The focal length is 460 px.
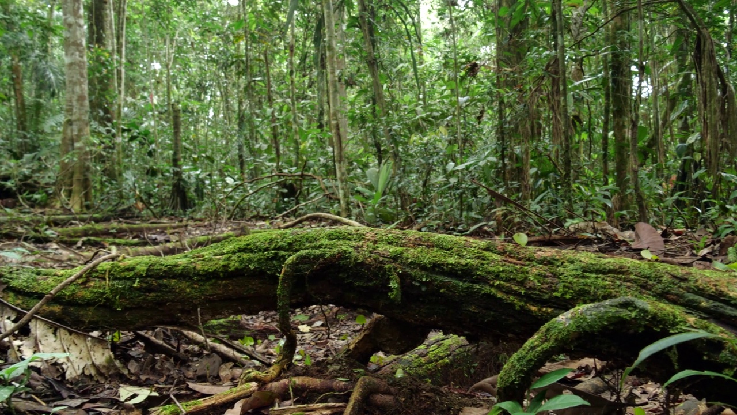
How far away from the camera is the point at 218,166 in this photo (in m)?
9.43

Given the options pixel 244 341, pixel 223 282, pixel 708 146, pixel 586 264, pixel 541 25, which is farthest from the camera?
pixel 541 25

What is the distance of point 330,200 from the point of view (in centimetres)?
565

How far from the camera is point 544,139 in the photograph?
4285 millimetres

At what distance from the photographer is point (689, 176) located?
4.25 m

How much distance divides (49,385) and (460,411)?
1.74 m

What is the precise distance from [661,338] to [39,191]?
929cm

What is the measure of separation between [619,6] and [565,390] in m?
3.34

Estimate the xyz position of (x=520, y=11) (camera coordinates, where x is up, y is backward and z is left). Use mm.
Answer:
(1664, -3904, -1297)

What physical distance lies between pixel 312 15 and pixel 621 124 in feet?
16.8

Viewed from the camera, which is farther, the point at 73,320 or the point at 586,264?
the point at 73,320

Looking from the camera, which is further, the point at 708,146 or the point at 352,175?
the point at 352,175

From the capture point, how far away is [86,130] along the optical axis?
7.10 metres

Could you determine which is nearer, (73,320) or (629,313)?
(629,313)

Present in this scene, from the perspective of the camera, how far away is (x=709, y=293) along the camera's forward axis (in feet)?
4.83

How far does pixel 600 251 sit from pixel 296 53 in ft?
25.4

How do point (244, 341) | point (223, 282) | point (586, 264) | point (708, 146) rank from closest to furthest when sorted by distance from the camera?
1. point (586, 264)
2. point (223, 282)
3. point (244, 341)
4. point (708, 146)

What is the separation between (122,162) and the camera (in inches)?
334

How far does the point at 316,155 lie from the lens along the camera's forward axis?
6566mm

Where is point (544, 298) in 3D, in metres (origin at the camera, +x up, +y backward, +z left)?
(-0.32, -1.61, -0.62)

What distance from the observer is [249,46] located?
805 cm

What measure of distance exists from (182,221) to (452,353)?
5.61 meters

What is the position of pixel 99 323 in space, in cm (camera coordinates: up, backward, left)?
(-53, -210, 123)
